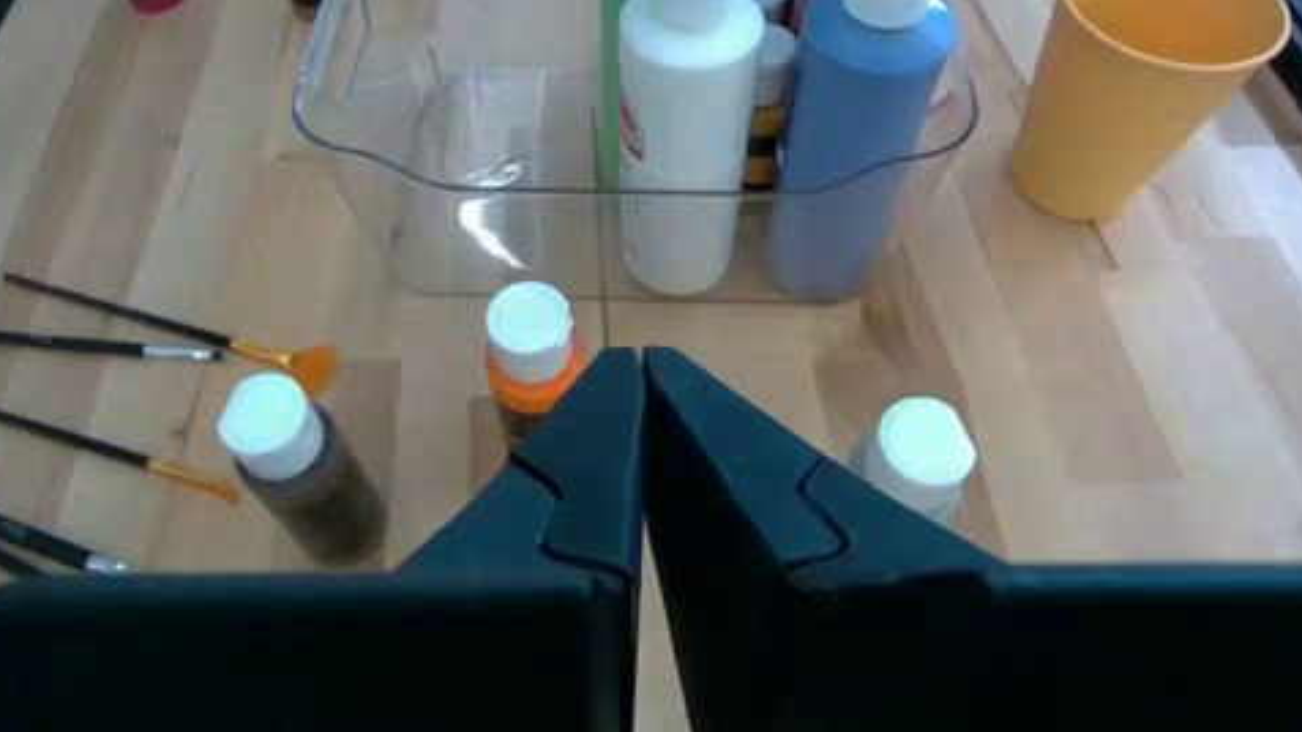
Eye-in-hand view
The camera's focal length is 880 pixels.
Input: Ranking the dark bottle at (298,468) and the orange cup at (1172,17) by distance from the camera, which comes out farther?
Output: The orange cup.
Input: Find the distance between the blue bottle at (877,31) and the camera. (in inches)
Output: 11.1 inches.
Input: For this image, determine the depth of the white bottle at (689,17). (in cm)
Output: 28.1 centimeters.
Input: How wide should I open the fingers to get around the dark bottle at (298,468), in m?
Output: 0.031 meters.
